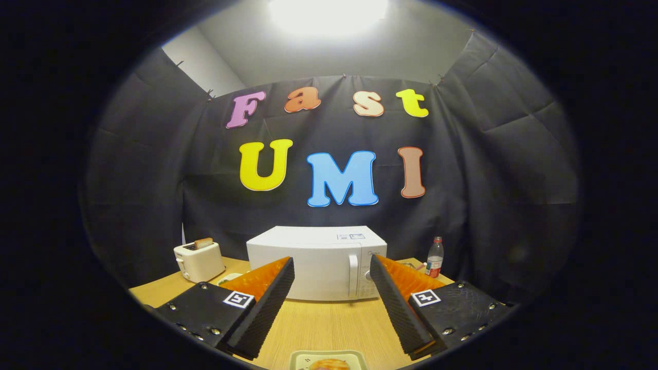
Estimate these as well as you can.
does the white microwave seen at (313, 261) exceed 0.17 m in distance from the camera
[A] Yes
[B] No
A

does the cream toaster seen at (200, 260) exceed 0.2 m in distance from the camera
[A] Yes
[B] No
A

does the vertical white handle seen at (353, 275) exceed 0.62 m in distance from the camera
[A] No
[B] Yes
A

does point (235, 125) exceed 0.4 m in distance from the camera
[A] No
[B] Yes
B

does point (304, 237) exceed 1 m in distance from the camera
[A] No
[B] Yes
A

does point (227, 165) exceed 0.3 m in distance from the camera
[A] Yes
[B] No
A

